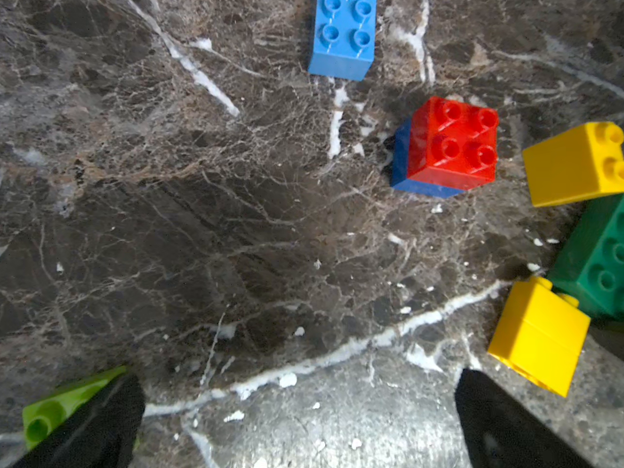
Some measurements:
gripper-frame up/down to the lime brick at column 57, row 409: Down 0.033 metres
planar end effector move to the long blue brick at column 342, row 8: Right 0.025 metres, up 0.095 metres
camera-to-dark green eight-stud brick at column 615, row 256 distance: 0.164 metres
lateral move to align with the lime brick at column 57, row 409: Left 0.089 metres
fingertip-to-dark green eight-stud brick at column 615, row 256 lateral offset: Right 0.162 metres
